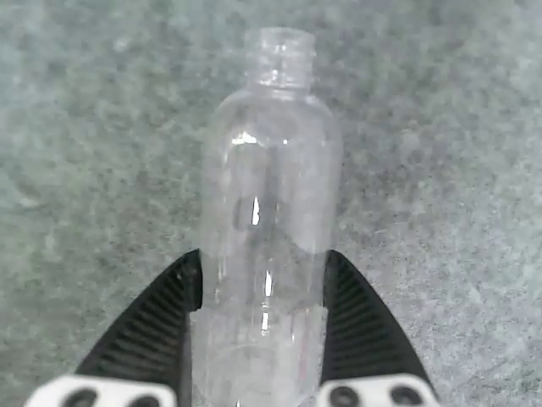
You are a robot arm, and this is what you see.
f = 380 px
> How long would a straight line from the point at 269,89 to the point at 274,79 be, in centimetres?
Looks like 0.4 centimetres.
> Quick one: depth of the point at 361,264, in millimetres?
The camera is 163 millimetres from the point at 361,264.
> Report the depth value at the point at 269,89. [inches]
4.9 inches, roughly.
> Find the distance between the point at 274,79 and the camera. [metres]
Looks like 0.124 metres.
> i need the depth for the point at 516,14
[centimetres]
I'd estimate 14.6 centimetres.
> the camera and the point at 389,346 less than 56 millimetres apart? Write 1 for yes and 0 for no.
0
